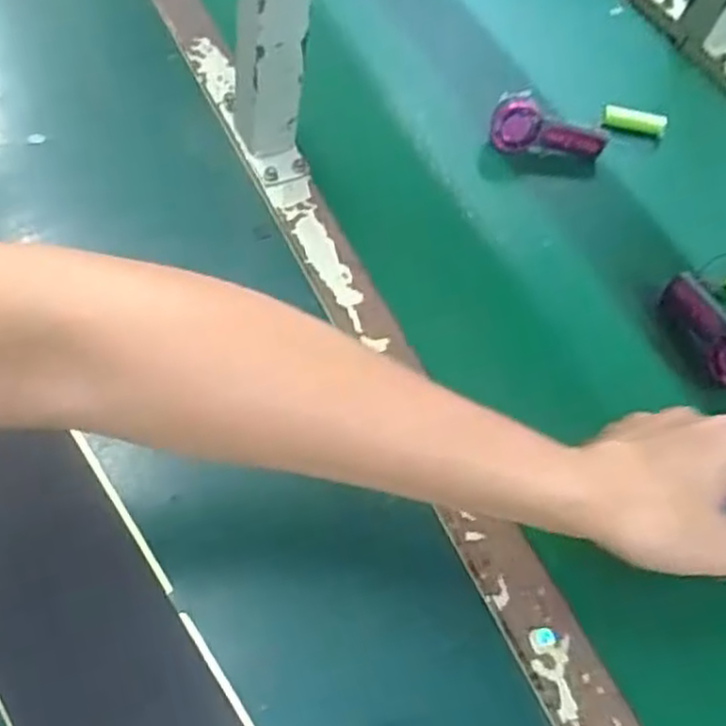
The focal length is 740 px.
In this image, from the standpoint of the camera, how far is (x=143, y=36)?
67.1cm

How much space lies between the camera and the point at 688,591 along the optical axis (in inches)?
19.28

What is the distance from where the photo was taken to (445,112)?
709 millimetres

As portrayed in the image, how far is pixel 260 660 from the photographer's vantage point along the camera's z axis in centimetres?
39.0

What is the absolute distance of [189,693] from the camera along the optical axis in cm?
37.4

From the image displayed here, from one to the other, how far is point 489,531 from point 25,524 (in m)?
0.283

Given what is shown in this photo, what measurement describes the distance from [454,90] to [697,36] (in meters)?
0.248

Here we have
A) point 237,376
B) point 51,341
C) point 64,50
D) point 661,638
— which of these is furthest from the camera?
point 64,50

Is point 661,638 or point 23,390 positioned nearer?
point 23,390

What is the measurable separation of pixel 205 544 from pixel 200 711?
0.096 metres

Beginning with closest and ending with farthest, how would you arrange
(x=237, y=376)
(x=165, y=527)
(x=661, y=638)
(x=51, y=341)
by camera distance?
(x=51, y=341)
(x=237, y=376)
(x=165, y=527)
(x=661, y=638)

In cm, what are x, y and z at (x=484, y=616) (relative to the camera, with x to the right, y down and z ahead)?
(6.6, 14.7, 42.7)

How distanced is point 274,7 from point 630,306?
33.9 cm

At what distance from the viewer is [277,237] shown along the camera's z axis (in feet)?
1.861

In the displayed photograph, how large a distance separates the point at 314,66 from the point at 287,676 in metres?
0.541

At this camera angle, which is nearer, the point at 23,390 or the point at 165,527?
the point at 23,390

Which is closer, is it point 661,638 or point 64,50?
point 661,638

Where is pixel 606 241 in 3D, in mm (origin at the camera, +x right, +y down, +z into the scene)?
(183, -90, 631)

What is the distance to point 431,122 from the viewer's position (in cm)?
70.3

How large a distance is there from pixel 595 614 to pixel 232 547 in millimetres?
244

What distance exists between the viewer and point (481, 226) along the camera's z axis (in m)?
0.626

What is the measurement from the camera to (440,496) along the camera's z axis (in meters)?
0.357

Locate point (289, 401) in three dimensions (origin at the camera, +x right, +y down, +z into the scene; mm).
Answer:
(-33, 18, 313)
